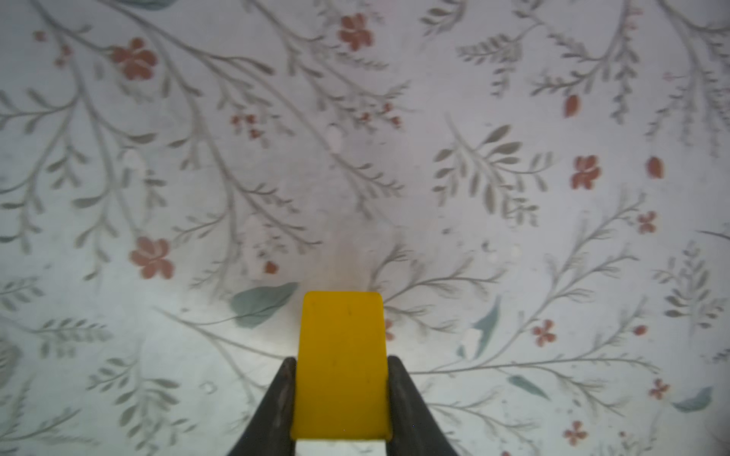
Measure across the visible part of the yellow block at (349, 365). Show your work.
Physical size: about 2.9 cm
Edges: (296, 365), (387, 365)
Apparent size = 387 - 296 = 91 px
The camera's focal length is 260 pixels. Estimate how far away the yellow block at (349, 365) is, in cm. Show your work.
Depth = focal length * physical size / apparent size = 260 * 2.9 / 91 = 8.3 cm
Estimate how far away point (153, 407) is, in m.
0.120
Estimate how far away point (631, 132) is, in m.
0.127
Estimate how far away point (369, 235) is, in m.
0.121
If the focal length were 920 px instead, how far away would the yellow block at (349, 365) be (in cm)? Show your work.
Depth = focal length * physical size / apparent size = 920 * 2.9 / 91 = 29.3 cm
